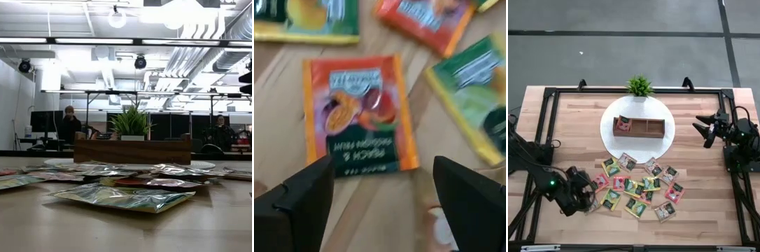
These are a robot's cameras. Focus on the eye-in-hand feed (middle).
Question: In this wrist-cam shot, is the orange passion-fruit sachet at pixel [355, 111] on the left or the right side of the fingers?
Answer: left

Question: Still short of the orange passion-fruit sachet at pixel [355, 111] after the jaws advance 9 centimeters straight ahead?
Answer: no

